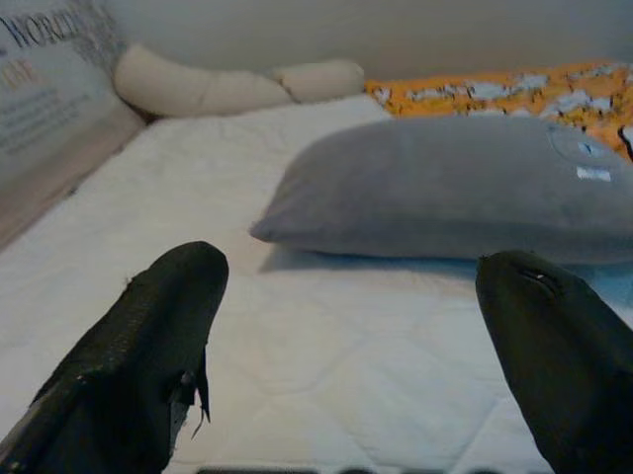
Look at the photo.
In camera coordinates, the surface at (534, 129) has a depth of 41.6cm.
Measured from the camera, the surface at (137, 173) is 80.5cm away.
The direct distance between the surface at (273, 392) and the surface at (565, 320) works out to 29.9cm.
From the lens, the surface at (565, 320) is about 7.0cm away.
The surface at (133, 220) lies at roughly 62.3cm from the camera.
